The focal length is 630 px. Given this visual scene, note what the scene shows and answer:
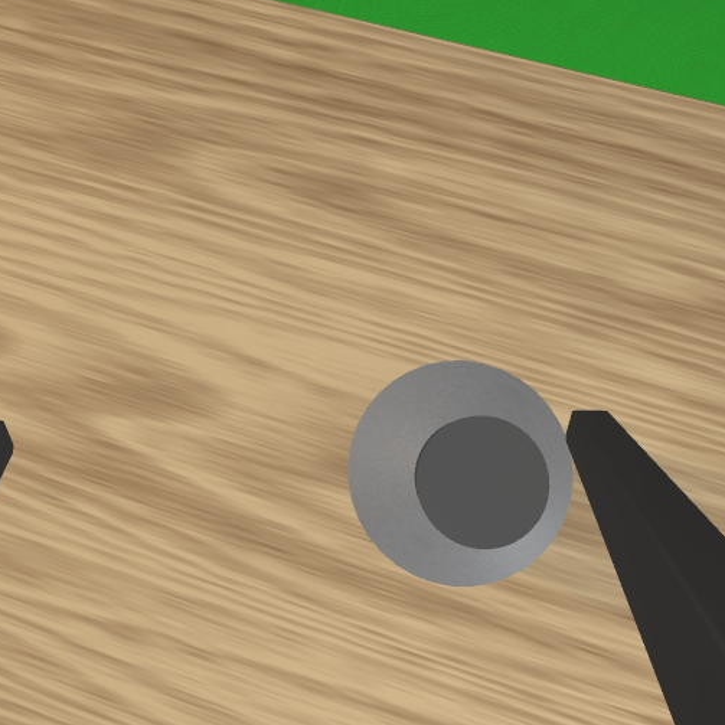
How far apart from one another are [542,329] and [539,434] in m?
0.153

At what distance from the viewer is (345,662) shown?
0.306m

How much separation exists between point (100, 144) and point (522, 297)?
9.75 inches

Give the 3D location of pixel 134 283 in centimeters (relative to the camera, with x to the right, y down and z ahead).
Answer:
(-12.4, -4.3, 33.6)

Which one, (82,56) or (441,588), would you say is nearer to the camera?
(441,588)

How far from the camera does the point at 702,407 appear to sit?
0.313 metres

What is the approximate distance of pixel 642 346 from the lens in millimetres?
318

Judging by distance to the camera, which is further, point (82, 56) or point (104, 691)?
point (82, 56)

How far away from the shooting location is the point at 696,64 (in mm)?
1312

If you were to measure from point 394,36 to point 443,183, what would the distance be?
0.090 meters

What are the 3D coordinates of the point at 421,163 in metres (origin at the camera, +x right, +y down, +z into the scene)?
(0.032, -0.107, 0.336)

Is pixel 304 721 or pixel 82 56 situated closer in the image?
pixel 304 721

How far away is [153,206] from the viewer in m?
0.341

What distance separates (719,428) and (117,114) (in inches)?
14.17

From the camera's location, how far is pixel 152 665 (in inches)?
12.22

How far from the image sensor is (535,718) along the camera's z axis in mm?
299

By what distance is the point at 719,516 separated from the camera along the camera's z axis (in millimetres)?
306
